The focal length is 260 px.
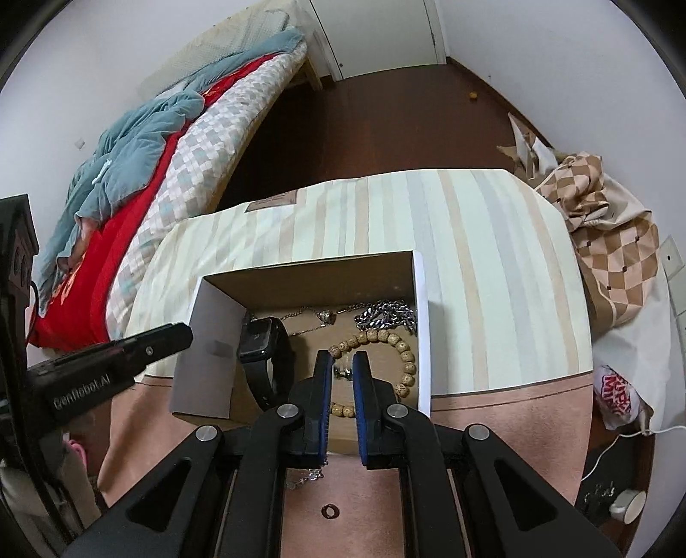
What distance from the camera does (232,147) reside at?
1.841 feet

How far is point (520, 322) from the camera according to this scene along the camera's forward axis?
17.6cm

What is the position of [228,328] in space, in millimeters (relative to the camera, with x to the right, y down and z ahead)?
(-105, 35, 231)

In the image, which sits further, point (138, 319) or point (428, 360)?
point (138, 319)

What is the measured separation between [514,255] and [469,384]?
0.12 metres

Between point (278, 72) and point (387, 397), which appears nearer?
point (387, 397)

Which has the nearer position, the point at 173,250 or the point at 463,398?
the point at 463,398

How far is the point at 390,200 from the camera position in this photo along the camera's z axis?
0.880ft

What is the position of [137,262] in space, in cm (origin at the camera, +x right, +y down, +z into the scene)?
(-36.4, -5.2, 36.8)

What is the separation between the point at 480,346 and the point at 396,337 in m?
0.07

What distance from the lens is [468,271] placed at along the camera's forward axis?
0.21m

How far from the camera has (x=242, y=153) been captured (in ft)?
2.08

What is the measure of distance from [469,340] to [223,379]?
0.21m

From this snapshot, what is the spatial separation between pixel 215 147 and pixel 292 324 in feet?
1.83

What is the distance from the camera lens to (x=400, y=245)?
0.24 metres

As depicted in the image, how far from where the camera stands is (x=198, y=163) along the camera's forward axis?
0.50 metres

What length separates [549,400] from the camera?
0.14 m

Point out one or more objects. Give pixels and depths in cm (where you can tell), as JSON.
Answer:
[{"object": "beaded bracelet", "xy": [386, 339]}, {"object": "striped cloth", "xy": [472, 258], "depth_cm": 21.3}, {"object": "bag", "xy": [618, 395]}, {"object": "white cardboard box", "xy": [206, 365], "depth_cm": 19.8}, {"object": "counter", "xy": [515, 429], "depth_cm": 14.3}, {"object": "bed", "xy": [193, 142], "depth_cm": 54.1}]
